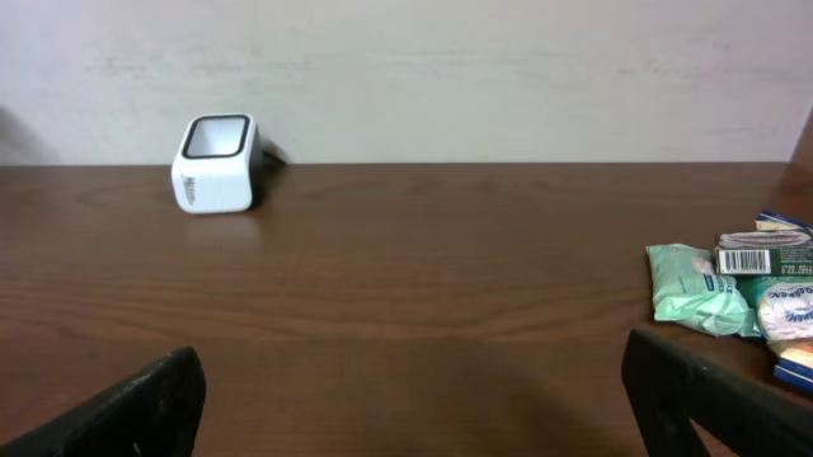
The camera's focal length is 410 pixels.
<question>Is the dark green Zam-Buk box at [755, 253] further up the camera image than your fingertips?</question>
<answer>Yes.</answer>
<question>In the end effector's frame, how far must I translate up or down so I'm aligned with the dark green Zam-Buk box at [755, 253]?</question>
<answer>Move the gripper 8.2 centimetres down.</answer>
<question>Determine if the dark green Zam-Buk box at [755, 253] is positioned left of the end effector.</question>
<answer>no</answer>
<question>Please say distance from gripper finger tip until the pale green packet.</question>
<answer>I'd put it at 31.7 centimetres.</answer>
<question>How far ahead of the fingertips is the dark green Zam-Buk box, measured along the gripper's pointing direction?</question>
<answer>Looks like 21.6 centimetres.</answer>
